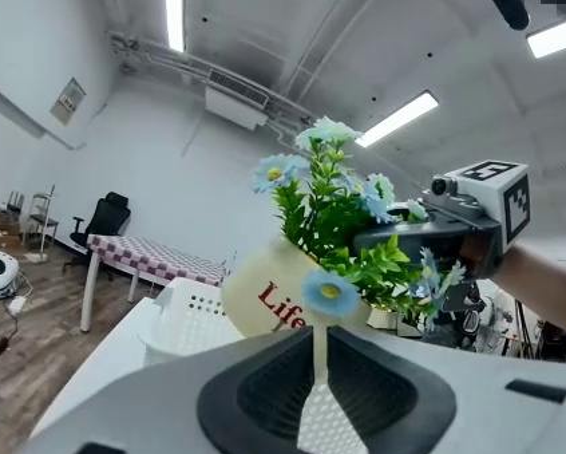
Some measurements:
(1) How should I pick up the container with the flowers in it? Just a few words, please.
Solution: Gently, by the container's sides
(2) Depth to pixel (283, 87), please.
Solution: 2.8 m
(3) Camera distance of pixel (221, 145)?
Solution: 3.3 m
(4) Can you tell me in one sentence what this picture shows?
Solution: A cream pot of artificial-looking blue flowers is held near a white perforated basket in a white-walled room, with a gripper in the foreground and another handheld device bearing black-and-white markers on the right.
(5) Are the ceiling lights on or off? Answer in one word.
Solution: On
